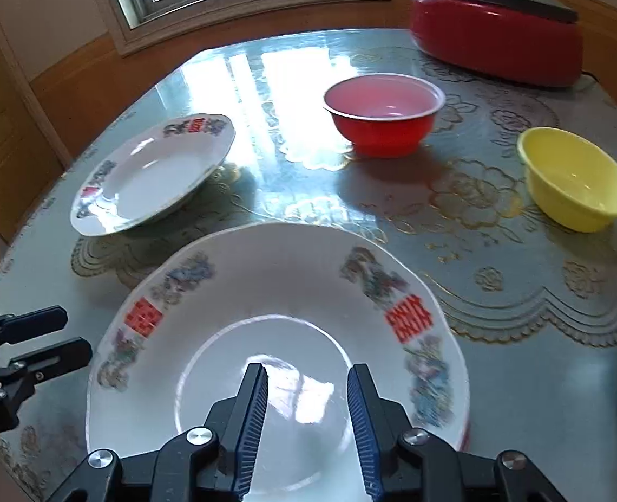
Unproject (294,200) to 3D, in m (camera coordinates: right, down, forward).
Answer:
(-0.012, -0.044, 0.289)

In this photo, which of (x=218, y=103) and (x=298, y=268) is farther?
(x=218, y=103)

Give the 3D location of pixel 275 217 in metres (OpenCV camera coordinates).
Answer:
(-0.028, -0.028, 0.279)

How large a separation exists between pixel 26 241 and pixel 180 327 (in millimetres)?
394

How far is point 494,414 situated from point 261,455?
5.21 inches

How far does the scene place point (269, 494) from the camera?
0.14m

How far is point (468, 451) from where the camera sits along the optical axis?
0.14 m

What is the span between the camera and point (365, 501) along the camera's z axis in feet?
0.38

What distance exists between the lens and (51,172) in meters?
2.00

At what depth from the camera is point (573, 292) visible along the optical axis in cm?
18.2

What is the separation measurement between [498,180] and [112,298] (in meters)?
0.36

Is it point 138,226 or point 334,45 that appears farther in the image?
point 334,45

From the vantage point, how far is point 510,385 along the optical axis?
157mm

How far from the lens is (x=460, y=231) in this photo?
235 mm

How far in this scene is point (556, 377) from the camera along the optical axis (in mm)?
150

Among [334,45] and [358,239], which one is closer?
[358,239]

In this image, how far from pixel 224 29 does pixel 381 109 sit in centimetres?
135.3
